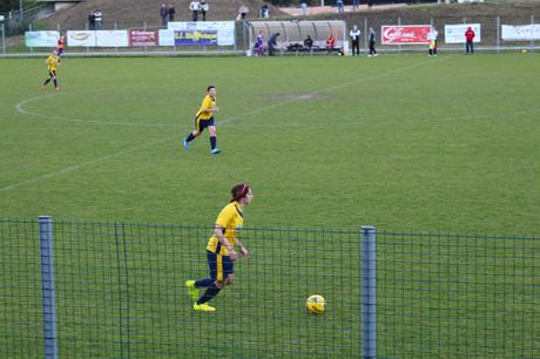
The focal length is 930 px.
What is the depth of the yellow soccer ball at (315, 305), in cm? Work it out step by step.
Endpoints: (305, 304), (326, 304)
Real span ≈ 23.7 cm
Span in the image = 326 - 305 = 21 px
Depth = focal length · real span / span in the image = 930 · 23.7 / 21 = 1049.6 cm
